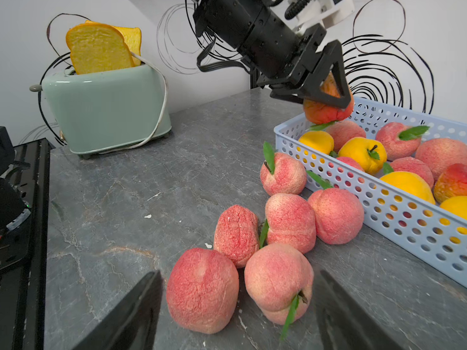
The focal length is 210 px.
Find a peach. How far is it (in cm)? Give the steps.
Location: (202, 291)
Endpoints: (167, 282), (236, 297)
Size in pixels = √((236 - 167)² + (297 - 282)²) = 71 px
True size ≈ 6.8 cm
Depth = focal length · true size / size in pixels = 210 · 6.8 / 71 = 20.1 cm
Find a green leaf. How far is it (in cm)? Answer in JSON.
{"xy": [416, 131], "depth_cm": 37.2}
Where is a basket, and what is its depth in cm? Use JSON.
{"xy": [451, 249], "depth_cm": 24.1}
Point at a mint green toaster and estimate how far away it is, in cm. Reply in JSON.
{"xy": [104, 106], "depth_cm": 44.9}
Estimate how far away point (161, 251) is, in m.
0.294
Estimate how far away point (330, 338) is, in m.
0.081
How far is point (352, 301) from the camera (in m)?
0.074
